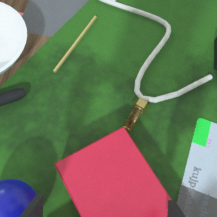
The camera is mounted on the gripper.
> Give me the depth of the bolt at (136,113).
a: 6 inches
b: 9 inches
b
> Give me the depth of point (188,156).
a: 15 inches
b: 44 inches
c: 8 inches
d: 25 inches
c
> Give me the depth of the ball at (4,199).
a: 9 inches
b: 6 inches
b
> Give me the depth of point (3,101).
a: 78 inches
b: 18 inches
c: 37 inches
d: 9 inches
d
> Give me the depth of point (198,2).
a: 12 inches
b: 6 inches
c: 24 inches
a
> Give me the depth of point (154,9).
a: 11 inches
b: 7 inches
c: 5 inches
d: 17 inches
a
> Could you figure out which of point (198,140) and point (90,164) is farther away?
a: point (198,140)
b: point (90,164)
a
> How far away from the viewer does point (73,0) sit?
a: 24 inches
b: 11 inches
b
